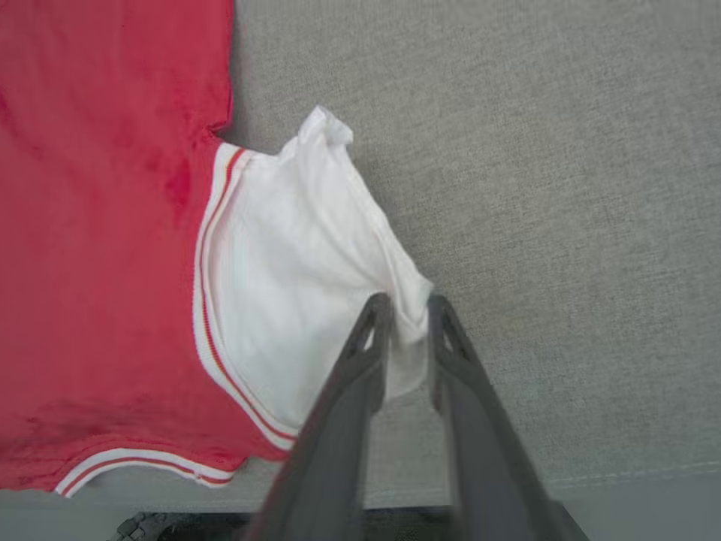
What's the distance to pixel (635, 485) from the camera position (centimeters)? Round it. Approximately 15 cm.
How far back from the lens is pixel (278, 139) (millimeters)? Approximately 203 mm.
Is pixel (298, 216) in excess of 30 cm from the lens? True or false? False.
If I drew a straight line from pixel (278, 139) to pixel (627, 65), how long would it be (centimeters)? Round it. Approximately 17 cm.
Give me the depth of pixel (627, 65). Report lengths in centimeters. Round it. Approximately 15 cm.
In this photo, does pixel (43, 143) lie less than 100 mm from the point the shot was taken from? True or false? False.
